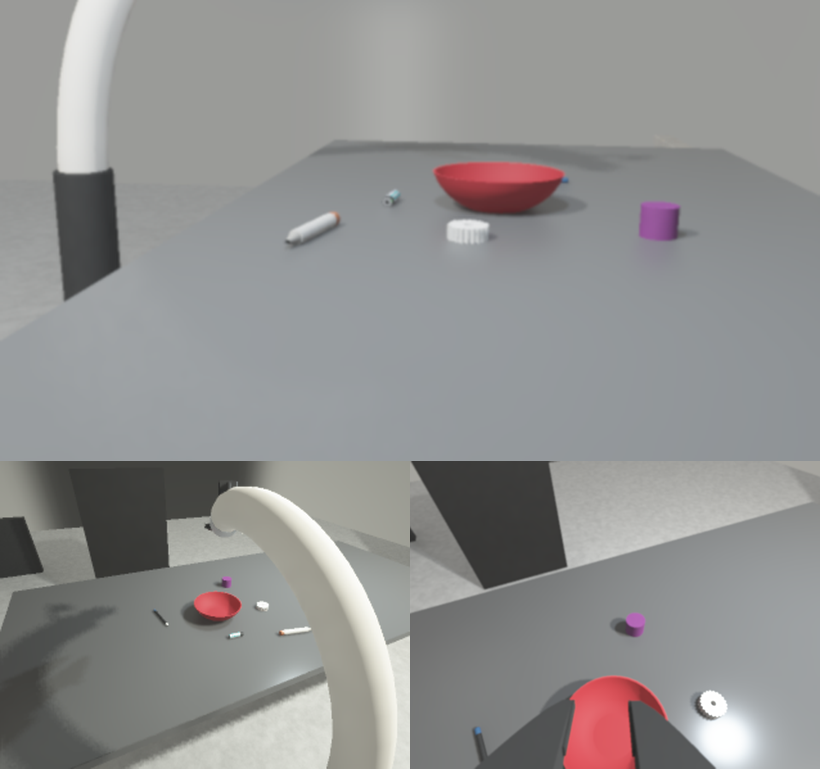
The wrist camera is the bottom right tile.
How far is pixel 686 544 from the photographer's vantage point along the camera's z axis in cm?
80.1

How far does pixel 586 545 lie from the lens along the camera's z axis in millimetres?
2237

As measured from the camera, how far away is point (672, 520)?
2583 millimetres

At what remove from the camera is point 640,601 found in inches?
24.19

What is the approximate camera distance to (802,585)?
664 millimetres

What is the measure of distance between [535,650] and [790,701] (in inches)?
20.90

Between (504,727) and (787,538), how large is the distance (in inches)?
41.13

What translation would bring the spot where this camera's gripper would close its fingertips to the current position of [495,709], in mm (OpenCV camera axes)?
(-219, 138, 322)

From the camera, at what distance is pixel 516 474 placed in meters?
1.369

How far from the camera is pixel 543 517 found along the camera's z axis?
63.51 inches

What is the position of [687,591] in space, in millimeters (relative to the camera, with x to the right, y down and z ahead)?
(205, -66, 643)

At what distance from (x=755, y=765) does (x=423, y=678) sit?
2.100 ft

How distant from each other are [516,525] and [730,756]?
1711 mm

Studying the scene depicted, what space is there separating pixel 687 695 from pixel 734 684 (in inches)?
4.05

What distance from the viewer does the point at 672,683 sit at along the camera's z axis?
18.27 inches

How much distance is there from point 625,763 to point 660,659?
0.211 m

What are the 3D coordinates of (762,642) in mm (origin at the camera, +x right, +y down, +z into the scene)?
(342, 64, 532)

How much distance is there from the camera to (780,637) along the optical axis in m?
0.542

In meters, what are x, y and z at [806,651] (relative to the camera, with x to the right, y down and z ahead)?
(0.430, 0.082, 0.518)
